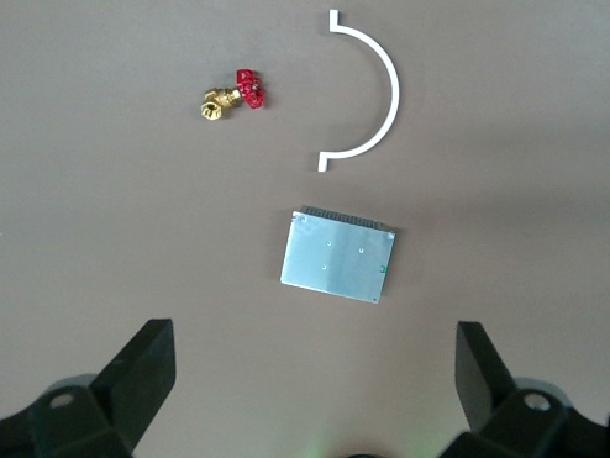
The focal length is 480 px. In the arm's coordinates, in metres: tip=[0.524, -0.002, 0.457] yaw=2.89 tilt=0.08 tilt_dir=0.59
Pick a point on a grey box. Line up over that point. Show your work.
Grey box: at (336, 251)
Where the gripper would land: (355, 163)
Offset right in the image ≈ -0.024 m
Offset up in the image ≈ -0.106 m
Image right, in the arm's axes = (cos(yaw), sin(yaw)) = (cos(2.89), sin(2.89)) = (-0.969, 0.249)
Image up, in the arm's axes = (-sin(yaw), cos(yaw)) = (-0.249, -0.969)
Move = offset right × image right + offset up × image up = -0.024 × (-0.969, 0.249) + (-0.106) × (-0.249, -0.969) = (0.050, 0.097) m
Target = tip + move = (0.524, -0.002) + (0.050, 0.097) = (0.574, 0.095) m
Distance to move = √(0.050² + 0.097²) = 0.109 m
Already lined up (within 0.02 m)? 0.109 ≥ 0.02, so no
